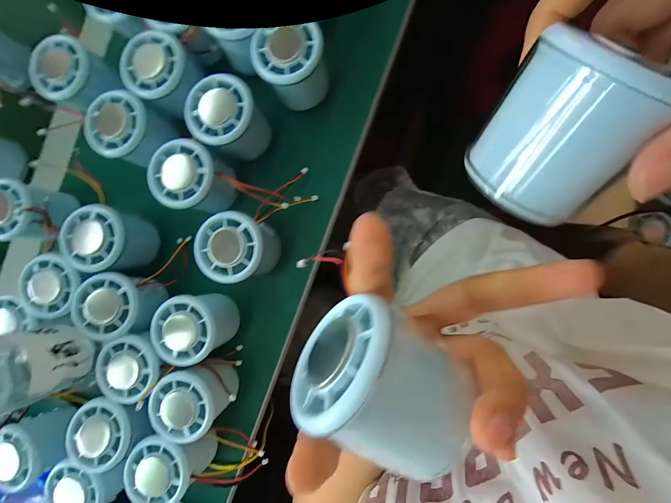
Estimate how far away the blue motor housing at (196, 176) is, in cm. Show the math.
Edge pixels: (146, 176), (235, 176)
Physical size: about 7.9 cm
Size in pixels = 235 - 146 = 89 px
Focal length: about 310 px
Distance from the camera = focal length * physical size / size in pixels = 310 * 7.9 / 89 = 27.5 cm
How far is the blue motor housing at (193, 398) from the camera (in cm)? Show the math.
Edge pixels: (148, 398), (236, 398)
Physical size: about 7.8 cm
Size in pixels = 236 - 148 = 88 px
Distance from the camera = focal length * physical size / size in pixels = 310 * 7.8 / 88 = 27.5 cm
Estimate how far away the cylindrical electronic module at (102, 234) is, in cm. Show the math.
Edge pixels: (57, 240), (160, 240)
Physical size: about 9.5 cm
Size in pixels = 160 - 57 = 103 px
Distance from the camera = focal length * physical size / size in pixels = 310 * 9.5 / 103 = 28.6 cm
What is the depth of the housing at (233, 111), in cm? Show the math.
Edge pixels: (184, 120), (266, 120)
Physical size: about 7.4 cm
Size in pixels = 266 - 184 = 82 px
Distance from the camera = focal length * physical size / size in pixels = 310 * 7.4 / 82 = 28.0 cm
